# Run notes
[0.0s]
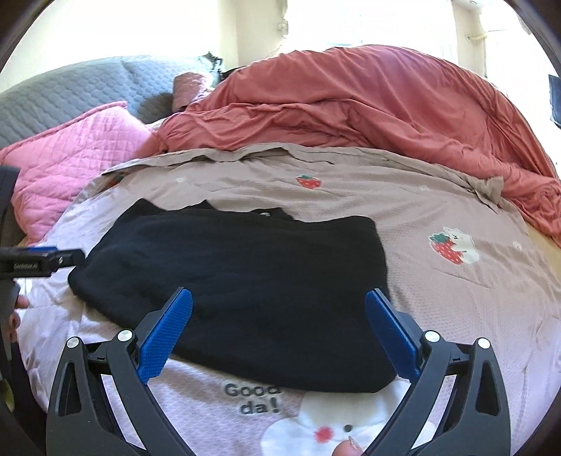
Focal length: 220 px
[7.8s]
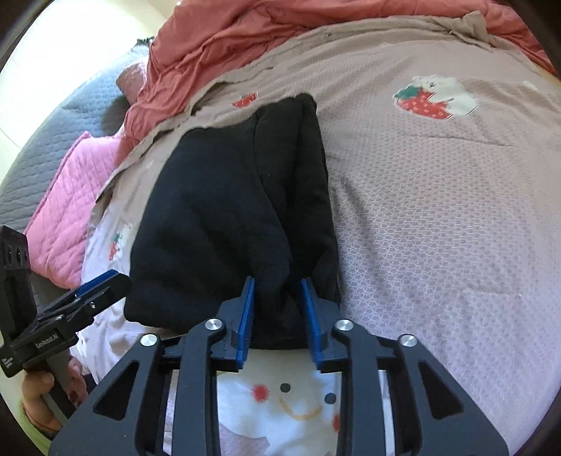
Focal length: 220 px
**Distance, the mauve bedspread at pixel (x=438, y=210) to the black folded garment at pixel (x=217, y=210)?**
15.3 centimeters

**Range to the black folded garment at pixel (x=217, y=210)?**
14.5 centimeters

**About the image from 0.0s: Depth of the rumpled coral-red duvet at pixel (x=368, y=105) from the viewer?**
50.4 centimeters

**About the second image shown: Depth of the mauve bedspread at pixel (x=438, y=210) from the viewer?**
11.6 centimeters

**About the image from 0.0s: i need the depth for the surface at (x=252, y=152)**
54.4 centimeters

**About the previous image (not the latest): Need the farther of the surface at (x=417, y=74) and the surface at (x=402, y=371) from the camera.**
the surface at (x=417, y=74)

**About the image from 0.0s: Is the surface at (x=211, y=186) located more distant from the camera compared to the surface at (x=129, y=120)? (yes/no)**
no

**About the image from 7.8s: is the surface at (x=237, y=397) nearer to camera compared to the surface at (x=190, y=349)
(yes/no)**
no

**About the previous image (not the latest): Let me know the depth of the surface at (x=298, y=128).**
58.3 centimeters

